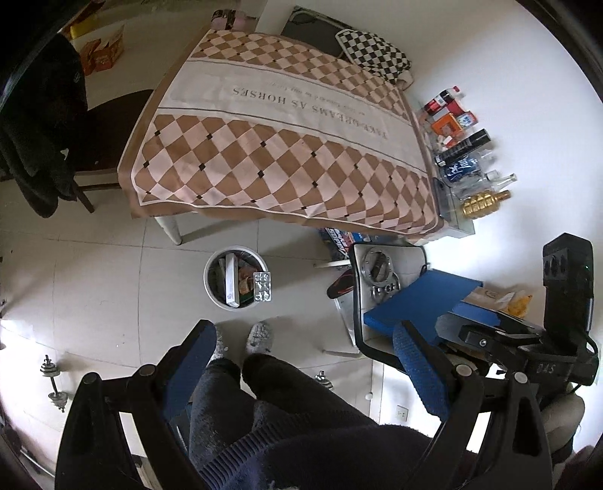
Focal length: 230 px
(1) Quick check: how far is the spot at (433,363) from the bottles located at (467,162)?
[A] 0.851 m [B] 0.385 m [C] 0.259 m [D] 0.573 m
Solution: [A]
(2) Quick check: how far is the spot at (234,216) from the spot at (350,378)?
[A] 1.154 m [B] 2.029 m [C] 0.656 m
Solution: [A]
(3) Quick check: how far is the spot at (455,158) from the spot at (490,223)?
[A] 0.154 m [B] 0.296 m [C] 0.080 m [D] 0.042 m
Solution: [B]
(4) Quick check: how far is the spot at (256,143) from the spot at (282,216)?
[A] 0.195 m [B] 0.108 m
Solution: [A]
